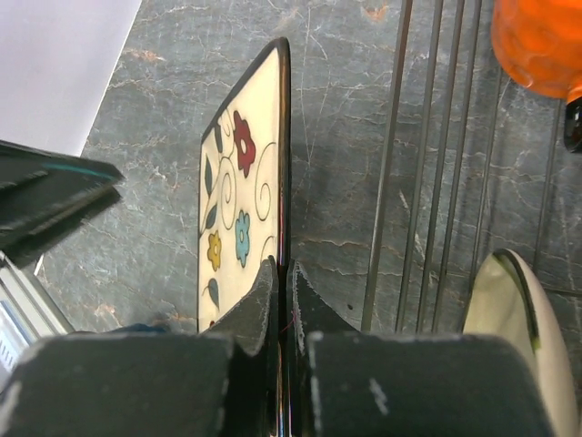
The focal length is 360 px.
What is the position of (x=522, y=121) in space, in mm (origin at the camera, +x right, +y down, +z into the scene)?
(144, -60, 218)

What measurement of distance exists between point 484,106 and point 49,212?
10.69 inches

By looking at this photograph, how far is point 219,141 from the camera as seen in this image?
23.1cm

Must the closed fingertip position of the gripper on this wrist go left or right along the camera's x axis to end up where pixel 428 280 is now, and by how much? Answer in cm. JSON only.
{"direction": "right", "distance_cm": 9.6}

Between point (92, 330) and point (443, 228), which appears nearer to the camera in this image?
point (443, 228)

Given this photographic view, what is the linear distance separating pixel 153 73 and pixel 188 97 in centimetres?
6.1

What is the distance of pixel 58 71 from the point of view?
16.68 inches

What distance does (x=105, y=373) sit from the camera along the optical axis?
0.03 metres

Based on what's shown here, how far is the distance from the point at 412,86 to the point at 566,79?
96 mm

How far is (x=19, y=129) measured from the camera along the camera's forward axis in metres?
0.43

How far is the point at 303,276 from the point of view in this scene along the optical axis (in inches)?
4.83

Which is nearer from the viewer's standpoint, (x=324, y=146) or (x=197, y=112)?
(x=324, y=146)

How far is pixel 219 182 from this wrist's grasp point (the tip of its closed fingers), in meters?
0.10

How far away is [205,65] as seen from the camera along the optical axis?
33.7 cm

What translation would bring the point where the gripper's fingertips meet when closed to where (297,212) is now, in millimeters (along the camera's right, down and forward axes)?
(9, -26, 140)

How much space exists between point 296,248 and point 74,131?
1.169ft

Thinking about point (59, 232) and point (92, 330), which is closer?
point (59, 232)

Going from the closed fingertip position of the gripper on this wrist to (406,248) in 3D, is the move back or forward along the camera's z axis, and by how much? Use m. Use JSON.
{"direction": "forward", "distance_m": 0.099}

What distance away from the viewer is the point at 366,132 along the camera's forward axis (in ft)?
0.87

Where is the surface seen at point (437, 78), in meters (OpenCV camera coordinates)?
(0.102, -0.096, 0.242)

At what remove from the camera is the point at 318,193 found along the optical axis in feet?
0.92

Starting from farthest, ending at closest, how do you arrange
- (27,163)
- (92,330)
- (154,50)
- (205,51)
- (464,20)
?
(92,330) > (154,50) > (205,51) > (464,20) > (27,163)

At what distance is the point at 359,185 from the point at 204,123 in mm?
164

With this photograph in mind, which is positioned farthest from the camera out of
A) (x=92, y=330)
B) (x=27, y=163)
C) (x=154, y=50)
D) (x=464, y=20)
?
(x=92, y=330)

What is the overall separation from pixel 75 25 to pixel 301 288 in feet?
1.52

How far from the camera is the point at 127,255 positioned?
38.1 cm

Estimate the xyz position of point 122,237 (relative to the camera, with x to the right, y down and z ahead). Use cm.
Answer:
(-18.2, 1.9, 38.6)
